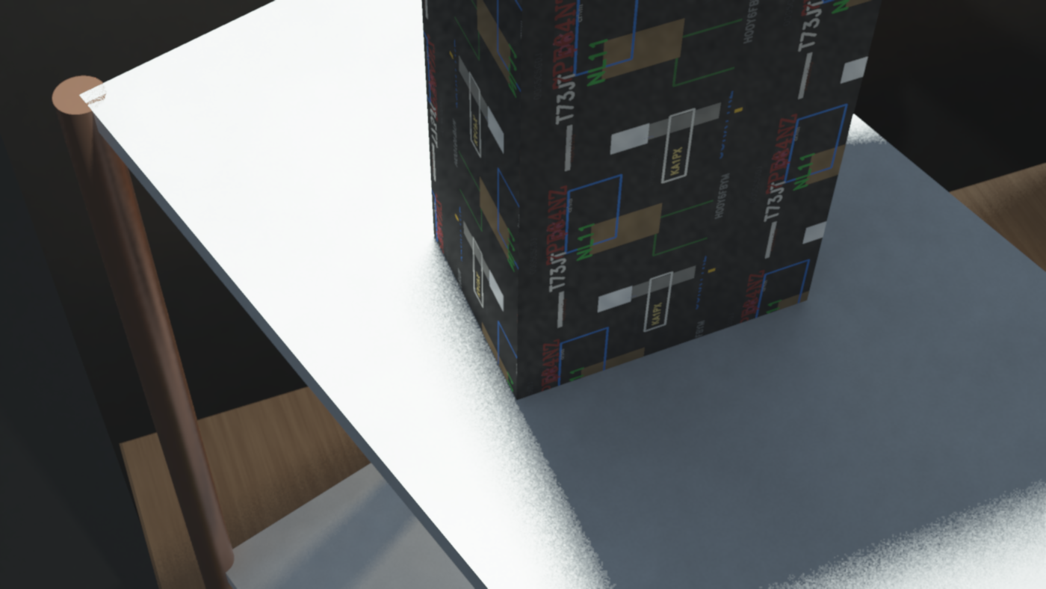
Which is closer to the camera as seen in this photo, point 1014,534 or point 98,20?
point 1014,534

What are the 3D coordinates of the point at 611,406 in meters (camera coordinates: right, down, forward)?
(0.023, 0.029, 0.423)

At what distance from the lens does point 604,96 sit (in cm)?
34.4

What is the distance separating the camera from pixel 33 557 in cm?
173.5

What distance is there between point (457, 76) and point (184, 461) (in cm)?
31.4

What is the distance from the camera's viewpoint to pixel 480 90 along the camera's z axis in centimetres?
36.2

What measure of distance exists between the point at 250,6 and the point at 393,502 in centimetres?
37.0

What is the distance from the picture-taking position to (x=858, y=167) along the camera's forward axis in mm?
475

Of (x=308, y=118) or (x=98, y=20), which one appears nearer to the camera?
(x=308, y=118)

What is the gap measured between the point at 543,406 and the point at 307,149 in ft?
0.374

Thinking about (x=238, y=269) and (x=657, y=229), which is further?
(x=238, y=269)

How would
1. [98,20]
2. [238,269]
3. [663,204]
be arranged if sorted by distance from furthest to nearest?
[98,20]
[238,269]
[663,204]

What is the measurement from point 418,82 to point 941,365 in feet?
0.585

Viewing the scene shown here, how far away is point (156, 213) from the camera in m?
1.080

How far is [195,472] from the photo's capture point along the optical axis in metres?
0.651

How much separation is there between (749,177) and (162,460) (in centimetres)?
79.6

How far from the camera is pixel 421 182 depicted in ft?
1.541

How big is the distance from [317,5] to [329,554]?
298mm

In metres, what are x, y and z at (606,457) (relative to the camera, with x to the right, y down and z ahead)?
(0.021, 0.042, 0.413)

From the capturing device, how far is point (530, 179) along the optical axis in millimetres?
355

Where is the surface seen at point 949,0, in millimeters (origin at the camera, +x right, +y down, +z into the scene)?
(323, -222, 1220)

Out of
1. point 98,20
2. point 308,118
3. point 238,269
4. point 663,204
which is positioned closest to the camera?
point 663,204

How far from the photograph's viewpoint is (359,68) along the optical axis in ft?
1.633
